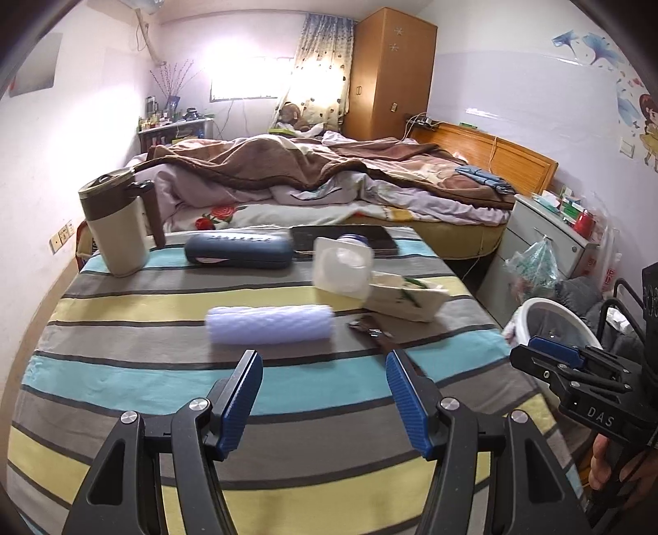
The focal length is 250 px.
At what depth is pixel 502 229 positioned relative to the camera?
0.91 meters

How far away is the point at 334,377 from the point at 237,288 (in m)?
0.15

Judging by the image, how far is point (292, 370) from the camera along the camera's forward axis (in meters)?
0.20

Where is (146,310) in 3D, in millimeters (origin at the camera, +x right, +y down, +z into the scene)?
(-199, 24, 227)

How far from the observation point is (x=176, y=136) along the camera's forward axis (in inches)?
70.10

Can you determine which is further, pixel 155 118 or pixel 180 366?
pixel 155 118

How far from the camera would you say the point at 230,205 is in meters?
0.72

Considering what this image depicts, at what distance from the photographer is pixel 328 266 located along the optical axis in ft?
0.89

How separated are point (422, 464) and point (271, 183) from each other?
818 mm

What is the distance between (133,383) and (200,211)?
64.1 cm

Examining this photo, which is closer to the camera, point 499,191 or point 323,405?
point 323,405

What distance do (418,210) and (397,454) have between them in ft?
2.84

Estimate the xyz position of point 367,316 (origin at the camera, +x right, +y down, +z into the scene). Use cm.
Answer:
(4.2, 2.9, 25.9)

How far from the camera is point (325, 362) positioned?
21.2cm

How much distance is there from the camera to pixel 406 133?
1.83 m

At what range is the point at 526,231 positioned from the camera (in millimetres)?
787

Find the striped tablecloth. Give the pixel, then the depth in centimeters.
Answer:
(123,371), 16.7 centimeters

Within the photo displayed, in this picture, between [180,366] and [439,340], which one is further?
[439,340]
